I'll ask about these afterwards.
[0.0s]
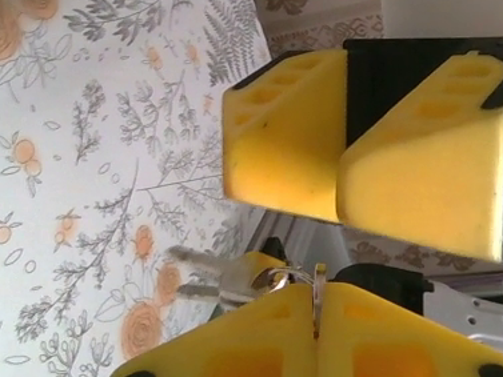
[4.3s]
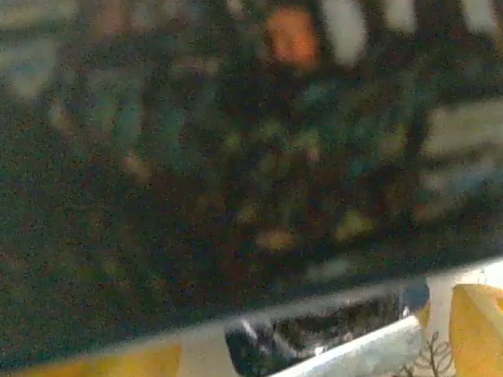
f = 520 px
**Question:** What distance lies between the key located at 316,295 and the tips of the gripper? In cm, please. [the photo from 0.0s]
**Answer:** 1.1

